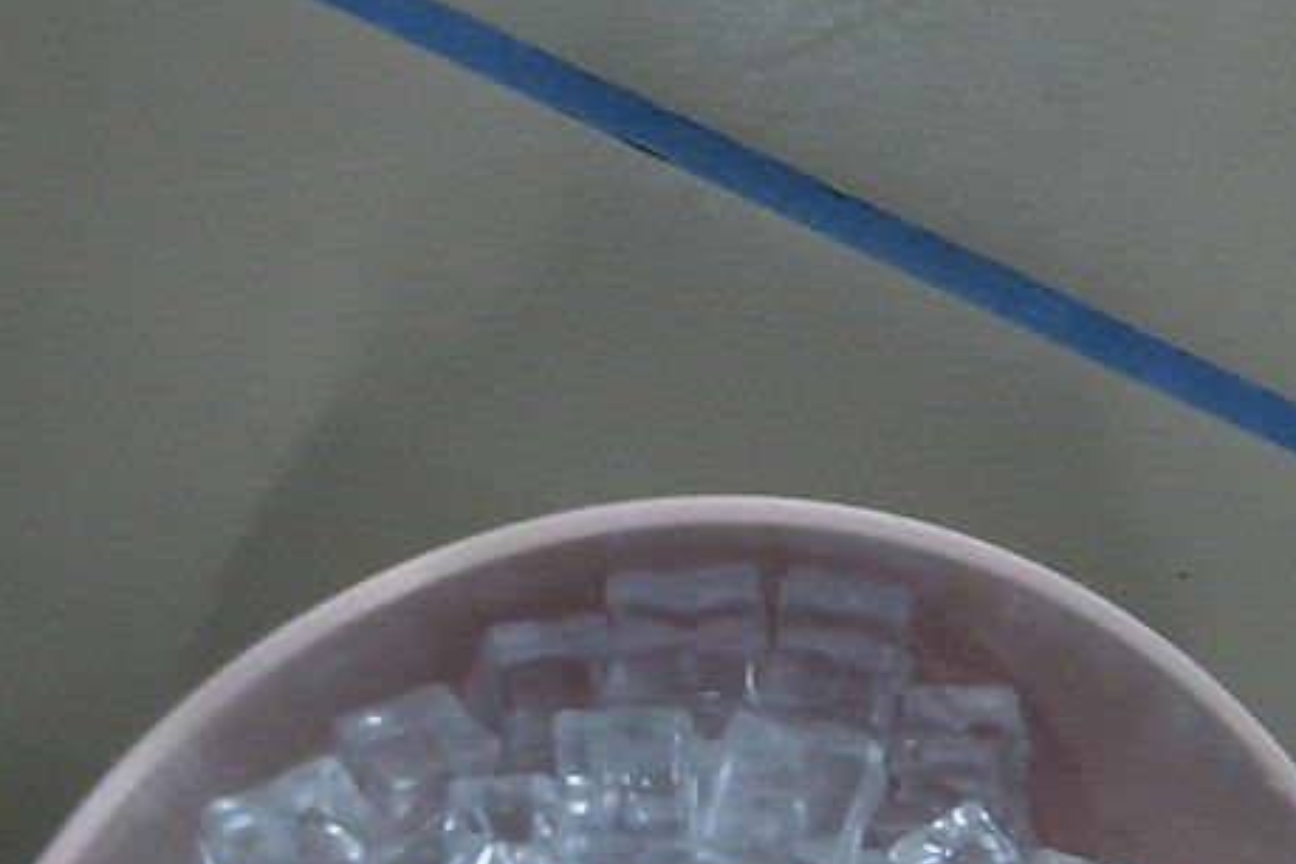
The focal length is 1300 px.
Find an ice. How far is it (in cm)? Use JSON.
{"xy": [800, 786], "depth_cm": 20.3}
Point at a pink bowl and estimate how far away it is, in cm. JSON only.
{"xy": [1164, 783], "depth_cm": 19.8}
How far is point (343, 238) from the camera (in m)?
0.26
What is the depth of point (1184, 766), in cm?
19.1
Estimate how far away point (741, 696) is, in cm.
20.7
